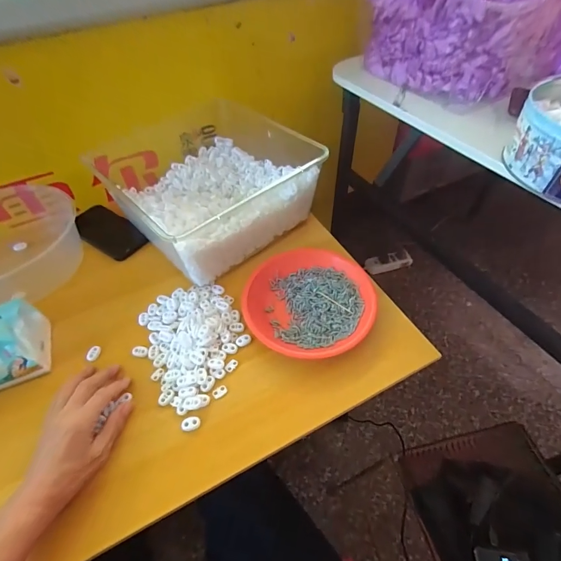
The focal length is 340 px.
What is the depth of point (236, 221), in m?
0.575
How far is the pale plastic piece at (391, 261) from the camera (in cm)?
125.7
